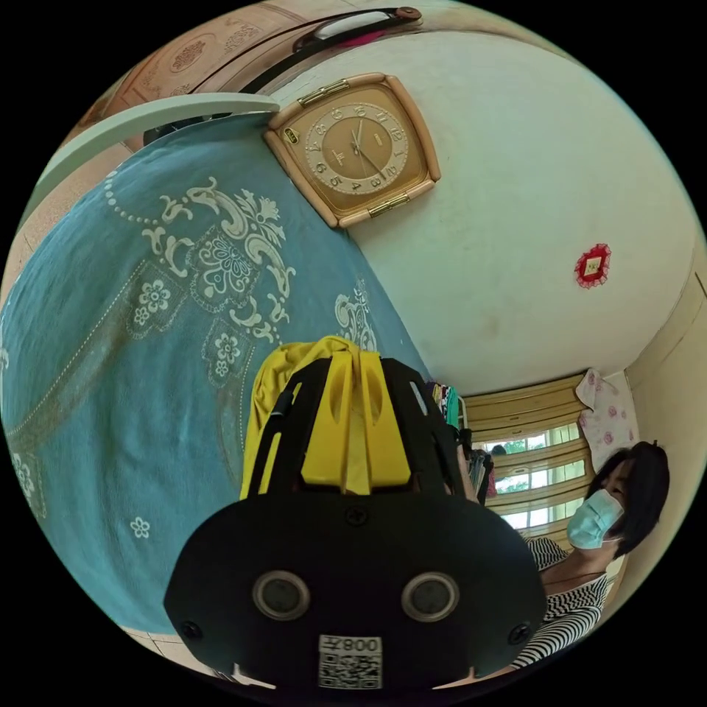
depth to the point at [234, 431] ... 26.1 centimeters.
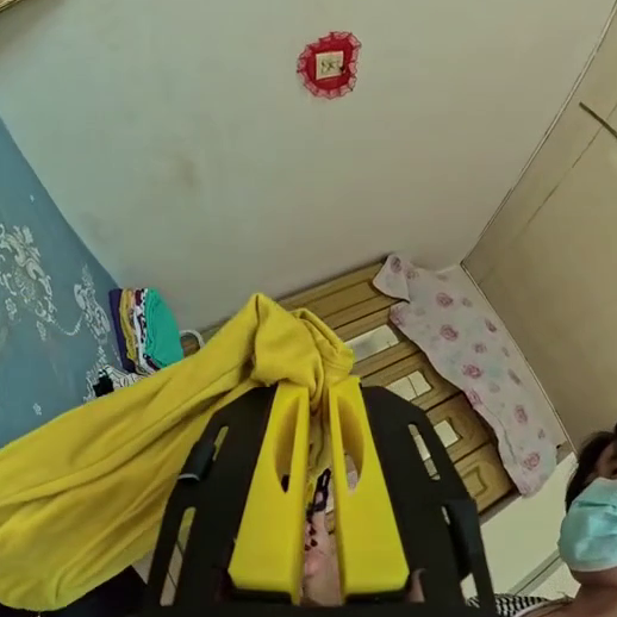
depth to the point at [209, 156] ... 144.4 centimeters.
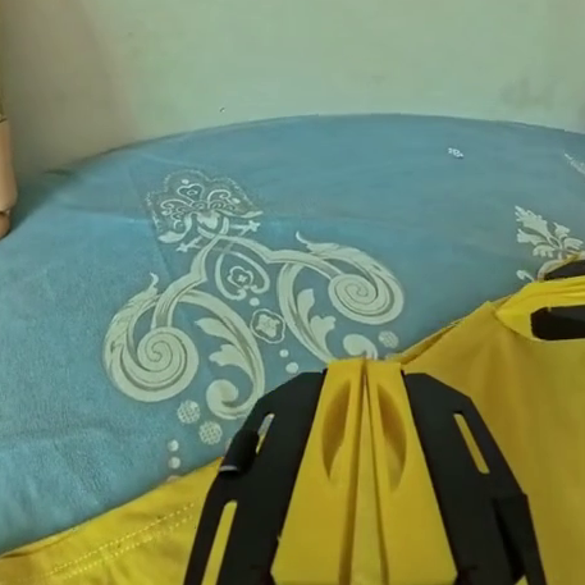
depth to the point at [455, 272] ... 38.7 centimeters.
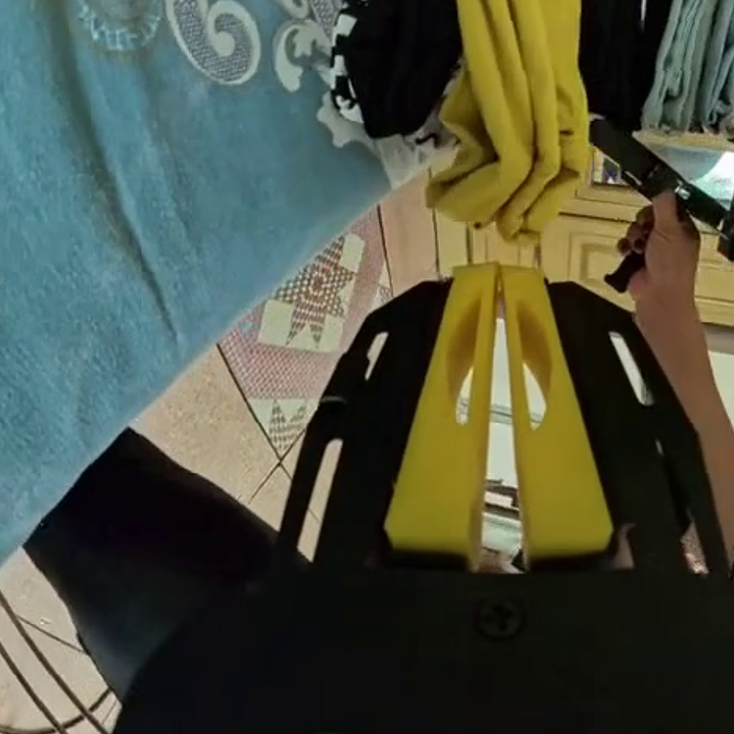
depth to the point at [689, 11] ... 31.8 centimeters.
